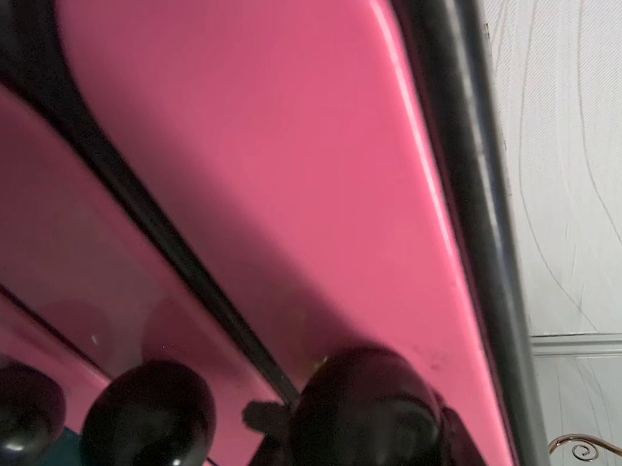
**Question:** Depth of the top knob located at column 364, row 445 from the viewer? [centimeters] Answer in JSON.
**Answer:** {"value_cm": 6.8}

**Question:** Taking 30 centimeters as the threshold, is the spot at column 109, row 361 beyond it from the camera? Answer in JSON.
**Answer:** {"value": false}

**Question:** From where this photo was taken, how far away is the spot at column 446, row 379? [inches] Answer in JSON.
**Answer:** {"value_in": 3.3}

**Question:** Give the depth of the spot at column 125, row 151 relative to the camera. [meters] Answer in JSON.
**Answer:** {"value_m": 0.066}

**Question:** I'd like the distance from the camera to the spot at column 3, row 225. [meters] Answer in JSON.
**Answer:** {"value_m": 0.092}

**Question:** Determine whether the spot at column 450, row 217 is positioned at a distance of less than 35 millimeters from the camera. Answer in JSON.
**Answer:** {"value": false}

